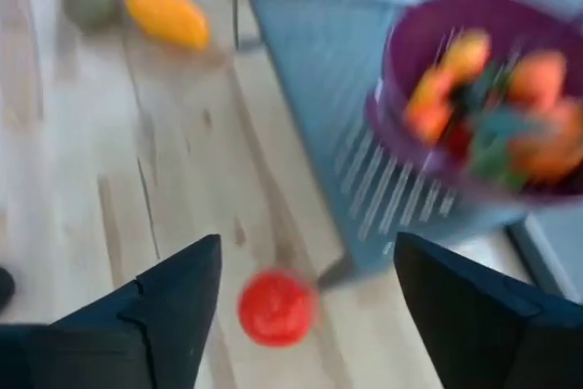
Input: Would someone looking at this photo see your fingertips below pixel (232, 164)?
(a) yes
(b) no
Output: a
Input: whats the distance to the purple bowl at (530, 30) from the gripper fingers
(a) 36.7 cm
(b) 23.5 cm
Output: b
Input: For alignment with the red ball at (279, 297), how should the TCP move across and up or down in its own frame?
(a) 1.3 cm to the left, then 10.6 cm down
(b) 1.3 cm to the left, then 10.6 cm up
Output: a
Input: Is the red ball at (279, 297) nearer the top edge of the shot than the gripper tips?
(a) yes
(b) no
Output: b
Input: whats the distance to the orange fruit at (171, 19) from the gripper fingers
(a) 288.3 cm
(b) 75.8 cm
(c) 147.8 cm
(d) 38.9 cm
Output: d
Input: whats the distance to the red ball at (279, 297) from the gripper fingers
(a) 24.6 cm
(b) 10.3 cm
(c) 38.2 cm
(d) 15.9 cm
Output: d
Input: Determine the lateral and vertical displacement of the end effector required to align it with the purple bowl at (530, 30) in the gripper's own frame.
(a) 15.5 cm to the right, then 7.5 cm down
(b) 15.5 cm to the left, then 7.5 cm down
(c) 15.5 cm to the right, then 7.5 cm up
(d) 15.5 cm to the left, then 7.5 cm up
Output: c
